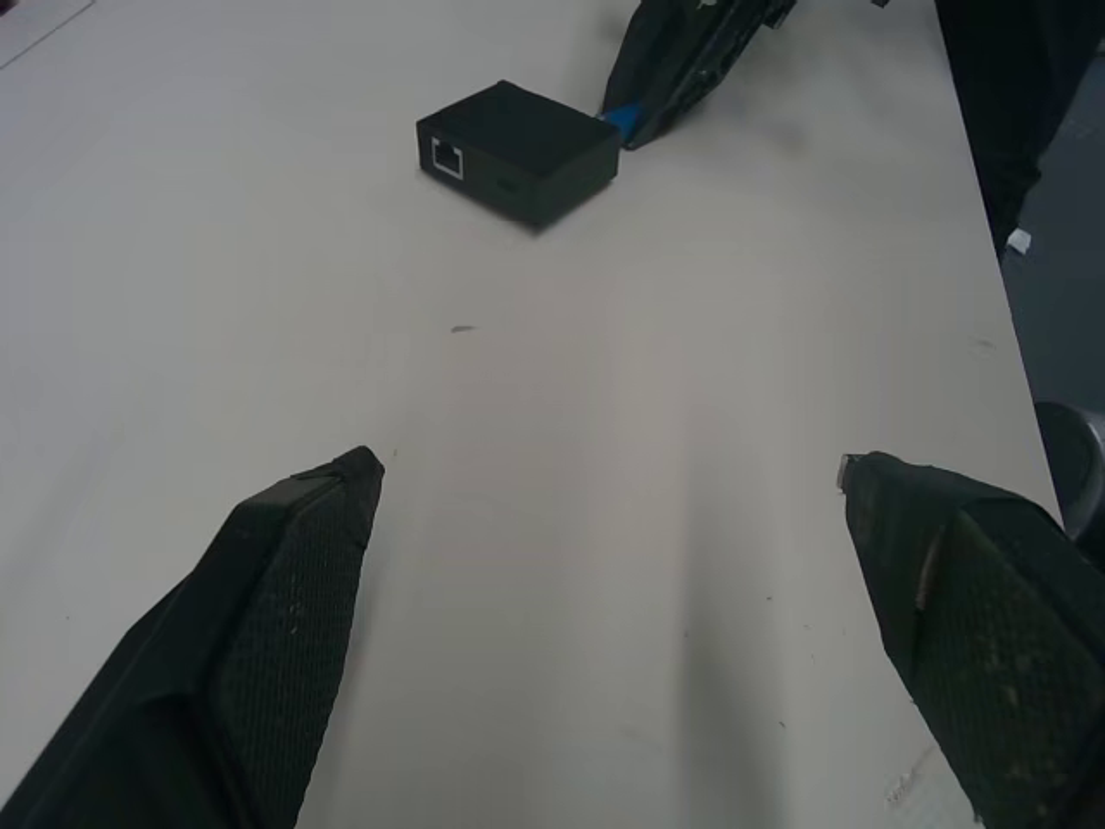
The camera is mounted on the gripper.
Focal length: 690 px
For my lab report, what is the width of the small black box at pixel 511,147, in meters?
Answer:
0.063
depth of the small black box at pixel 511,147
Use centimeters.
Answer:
22.1
